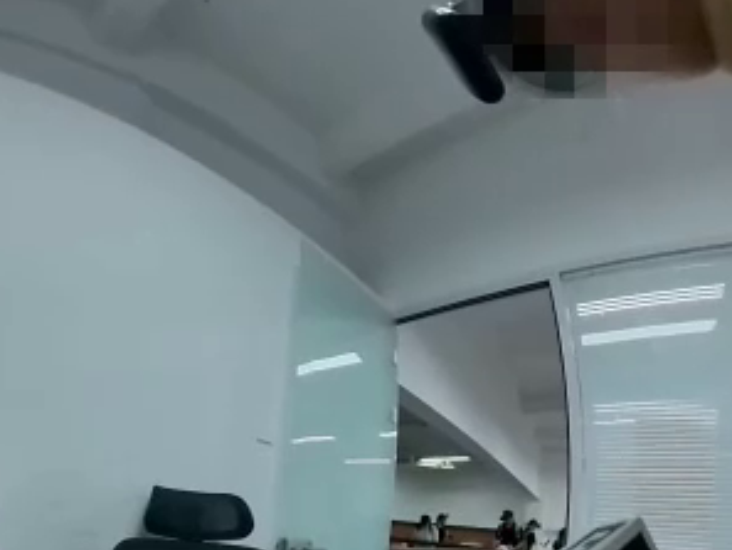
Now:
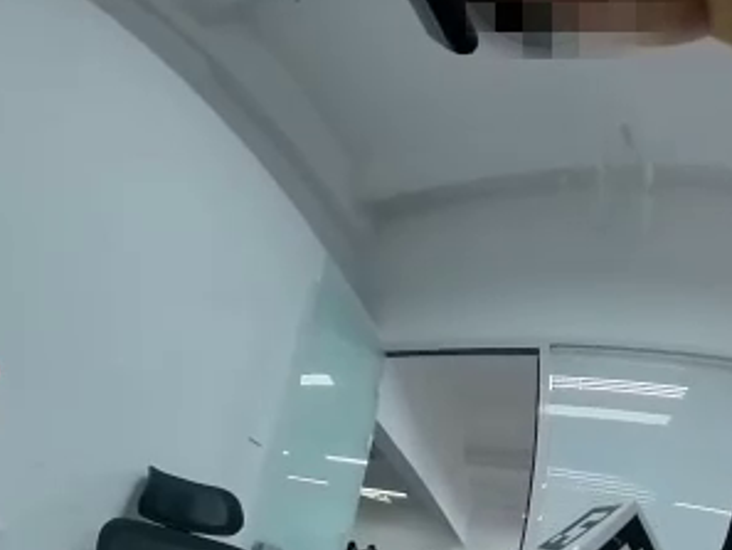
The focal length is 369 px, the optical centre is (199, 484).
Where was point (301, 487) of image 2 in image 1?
[327, 475]
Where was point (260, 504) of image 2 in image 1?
[278, 501]
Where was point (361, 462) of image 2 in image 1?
[389, 437]
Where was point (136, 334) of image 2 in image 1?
[119, 368]
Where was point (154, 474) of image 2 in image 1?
[158, 492]
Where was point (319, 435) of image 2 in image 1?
[333, 419]
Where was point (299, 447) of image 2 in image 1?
[311, 437]
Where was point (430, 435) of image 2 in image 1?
[472, 392]
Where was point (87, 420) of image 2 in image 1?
[88, 455]
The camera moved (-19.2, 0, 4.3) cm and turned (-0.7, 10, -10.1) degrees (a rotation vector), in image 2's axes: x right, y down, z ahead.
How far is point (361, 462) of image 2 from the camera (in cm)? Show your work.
Same point in image 1: (389, 437)
Lens distortion: too large to triangulate
Depth ≈ 201.5 cm
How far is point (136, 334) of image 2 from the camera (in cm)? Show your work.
Same point in image 1: (119, 368)
Lens distortion: too large to triangulate
Depth ≈ 102.8 cm
